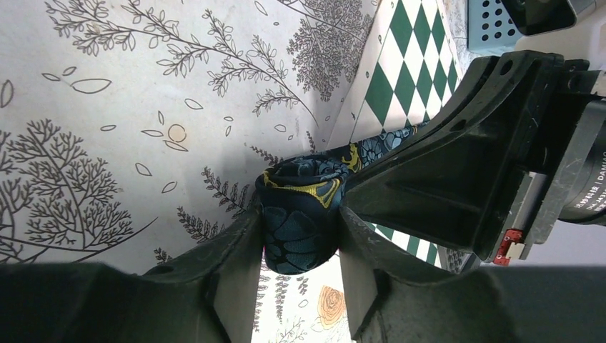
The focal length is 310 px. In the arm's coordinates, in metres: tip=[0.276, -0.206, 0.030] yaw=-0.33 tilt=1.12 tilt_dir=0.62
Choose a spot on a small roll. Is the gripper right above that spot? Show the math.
Small roll: pixel (299, 214)
Where the gripper would land: (269, 208)
Error right in the image ≈ -0.018 m, after correcting for the viewing angle (in raw pixels, the point is right of the landing spot)
Error up in the image ≈ 0.003 m
Image right, in the arm's axes = (cos(yaw), sin(yaw)) = (cos(-0.33), sin(-0.33)) = (0.946, -0.324)
Image up, in the arm's axes = (-sin(yaw), cos(yaw)) = (0.324, 0.946)
Move = error right * image right + error up * image up = -0.018 * (0.946, -0.324) + 0.003 * (0.324, 0.946) = (-0.016, 0.009) m
New position = tip + move = (0.276, -0.206) + (-0.016, 0.009) = (0.260, -0.197) m
Distance to move = sqrt((-0.016)^2 + 0.009^2) = 0.018 m
Lined up (within 0.02 m)? 0.018 < 0.02, so yes
